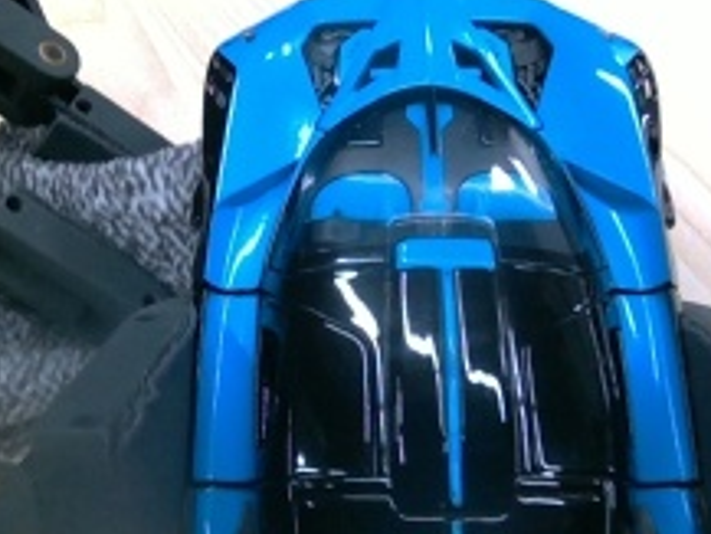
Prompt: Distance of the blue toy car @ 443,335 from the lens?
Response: 3.1 inches

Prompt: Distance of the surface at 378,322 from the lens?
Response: 3.1 inches

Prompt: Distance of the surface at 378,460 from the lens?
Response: 3.0 inches

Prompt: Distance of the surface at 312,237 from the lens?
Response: 3.3 inches

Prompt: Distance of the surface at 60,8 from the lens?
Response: 10.8 inches

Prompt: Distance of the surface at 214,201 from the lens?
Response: 3.4 inches

